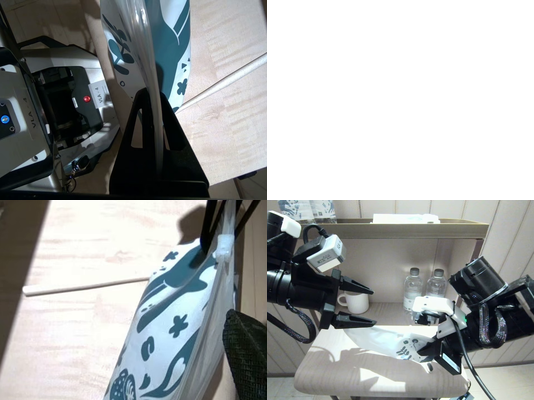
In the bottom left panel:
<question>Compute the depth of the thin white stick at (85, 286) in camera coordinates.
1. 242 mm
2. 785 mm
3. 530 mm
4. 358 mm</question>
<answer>4</answer>
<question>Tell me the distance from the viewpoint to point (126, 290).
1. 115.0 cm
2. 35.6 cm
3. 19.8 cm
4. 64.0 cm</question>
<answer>2</answer>
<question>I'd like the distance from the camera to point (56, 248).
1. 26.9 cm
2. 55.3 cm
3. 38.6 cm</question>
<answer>3</answer>
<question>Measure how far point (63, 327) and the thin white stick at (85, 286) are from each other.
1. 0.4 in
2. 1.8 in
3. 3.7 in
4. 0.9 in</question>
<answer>2</answer>
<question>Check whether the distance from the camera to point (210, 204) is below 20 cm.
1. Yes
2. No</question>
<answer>2</answer>
